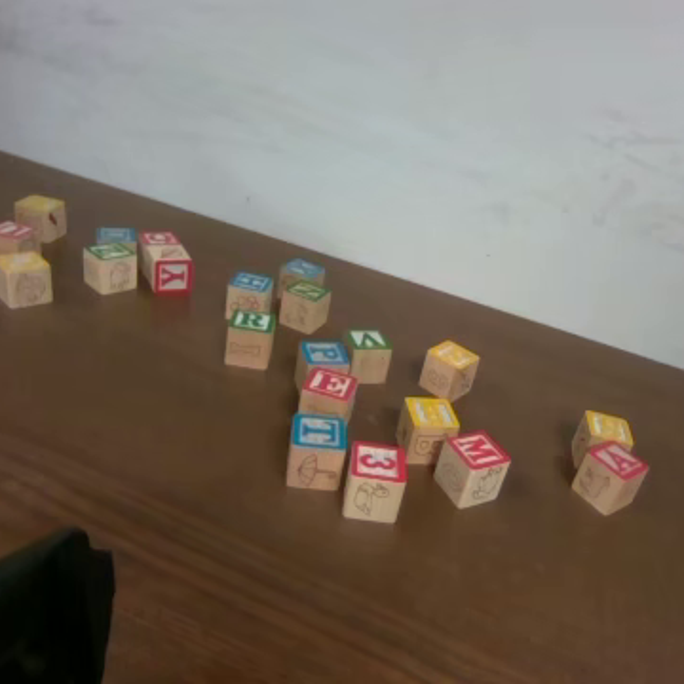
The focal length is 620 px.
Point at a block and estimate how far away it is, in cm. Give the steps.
Pixel: (377, 481)
Opposite edges: (371, 519), (380, 446)
Span in pixels = √((380 - 371)² + (519 - 446)²) = 74 px
True span ≈ 4.0 cm
Depth = focal length × true span / span in pixels = 620 × 4.0 / 74 = 33.5 cm
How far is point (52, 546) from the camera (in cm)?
8.0
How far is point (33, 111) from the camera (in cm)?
69.8
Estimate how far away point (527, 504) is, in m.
0.38
